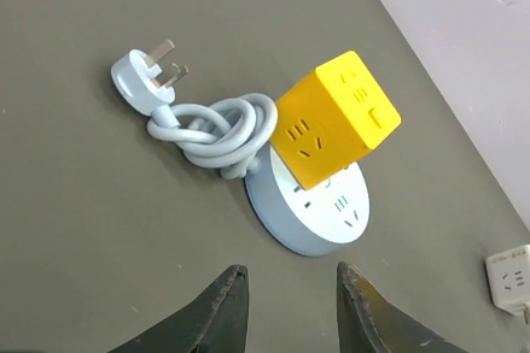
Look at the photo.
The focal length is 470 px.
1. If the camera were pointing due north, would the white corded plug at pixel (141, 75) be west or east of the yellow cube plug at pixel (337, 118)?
west
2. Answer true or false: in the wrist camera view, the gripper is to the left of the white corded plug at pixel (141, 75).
false
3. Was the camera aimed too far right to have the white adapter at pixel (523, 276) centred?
no
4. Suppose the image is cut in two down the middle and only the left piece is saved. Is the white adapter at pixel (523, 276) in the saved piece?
no
